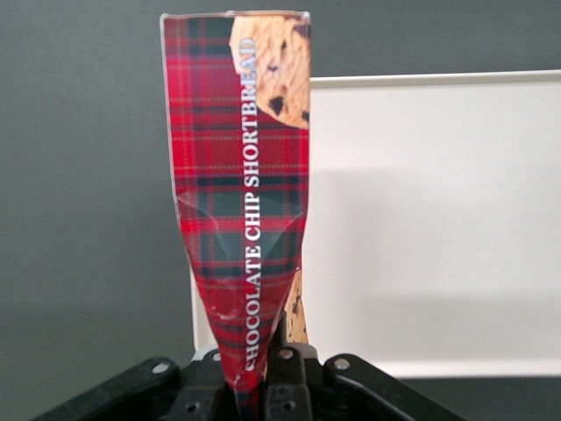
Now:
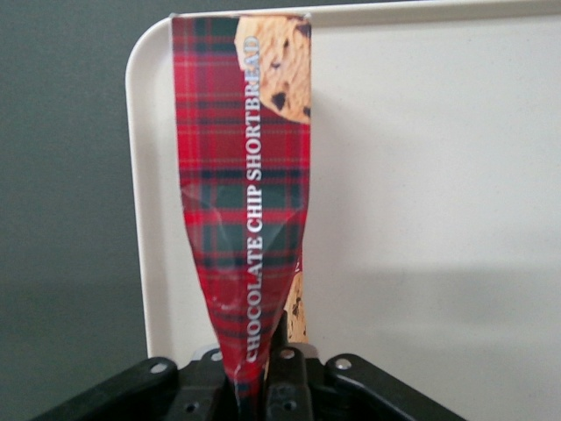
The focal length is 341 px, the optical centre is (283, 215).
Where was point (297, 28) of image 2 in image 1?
moved
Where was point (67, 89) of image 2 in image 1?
[138, 125]
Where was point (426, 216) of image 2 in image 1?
[361, 205]
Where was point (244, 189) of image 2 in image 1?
moved
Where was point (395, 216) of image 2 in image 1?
[342, 205]
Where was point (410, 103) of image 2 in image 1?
[350, 136]
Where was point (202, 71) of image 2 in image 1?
moved
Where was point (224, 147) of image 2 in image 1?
moved
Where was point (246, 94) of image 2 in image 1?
moved
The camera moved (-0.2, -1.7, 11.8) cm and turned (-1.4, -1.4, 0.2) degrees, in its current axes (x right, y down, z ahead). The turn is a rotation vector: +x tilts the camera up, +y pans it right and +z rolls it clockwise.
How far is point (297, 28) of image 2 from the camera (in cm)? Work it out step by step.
In image 1: it moved, so can't triangulate
Depth ≈ 7.7 cm
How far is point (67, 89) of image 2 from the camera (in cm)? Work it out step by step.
In image 1: (138, 125)
Lens distortion: small
Corrected for the turn = (138, 125) rotated by (1.4, 1.4, -0.2) degrees = (146, 117)
Parallax in x = 146 − 67 = 79 px
Pixels from centre = 146 − 283 = -137 px
Depth = (focal length × move right − pixels from centre × move ahead) / parallax = (341 × (-0.2) − (-137) × 11.8) / 79 = (-68.2 − (-1616.6)) / 79 = 1548.4 / 79 = 19.6 cm
